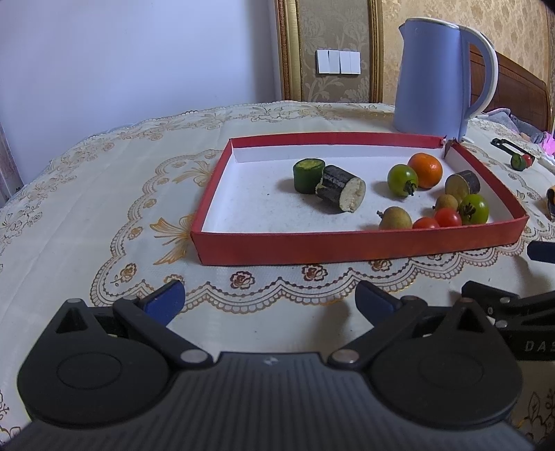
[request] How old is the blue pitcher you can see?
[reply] Can't tell from the photo
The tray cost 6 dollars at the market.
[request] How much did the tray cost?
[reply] 6 dollars
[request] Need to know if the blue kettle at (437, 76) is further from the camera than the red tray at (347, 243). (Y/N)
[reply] Y.
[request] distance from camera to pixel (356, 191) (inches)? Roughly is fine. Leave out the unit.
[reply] 9
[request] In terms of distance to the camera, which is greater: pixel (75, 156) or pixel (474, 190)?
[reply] pixel (75, 156)
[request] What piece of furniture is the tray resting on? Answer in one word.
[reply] Table
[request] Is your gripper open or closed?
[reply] It is open
